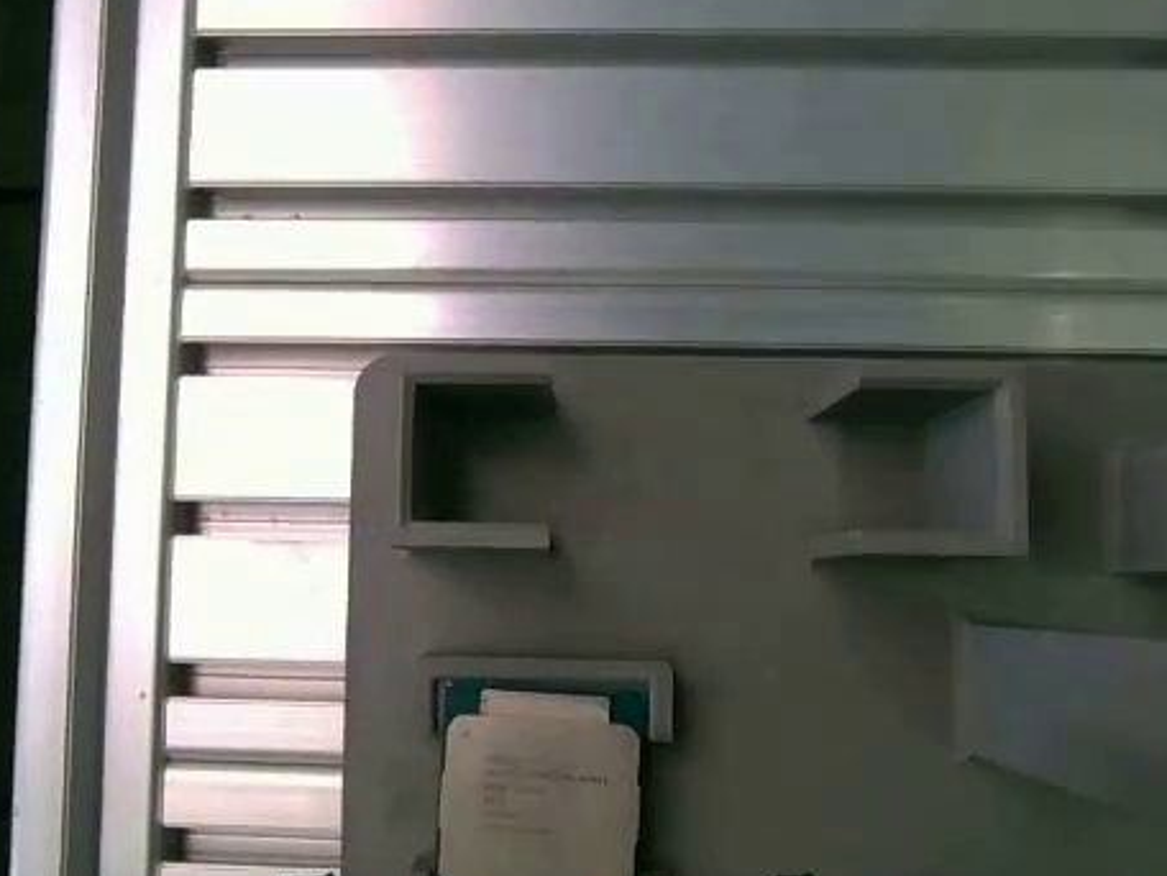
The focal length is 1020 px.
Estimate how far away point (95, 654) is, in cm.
25.2
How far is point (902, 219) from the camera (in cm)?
24.9
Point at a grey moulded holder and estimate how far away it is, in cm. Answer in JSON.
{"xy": [930, 436], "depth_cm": 23.2}
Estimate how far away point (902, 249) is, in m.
0.248
